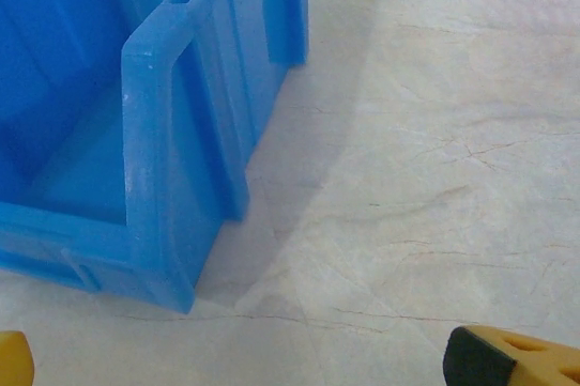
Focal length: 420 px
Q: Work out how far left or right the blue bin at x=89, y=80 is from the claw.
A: left 4.0 inches
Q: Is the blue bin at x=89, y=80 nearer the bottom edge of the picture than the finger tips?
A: no
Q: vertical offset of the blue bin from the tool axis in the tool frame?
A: up 0.6 inches
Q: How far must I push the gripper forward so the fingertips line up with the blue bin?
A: 8.9 inches
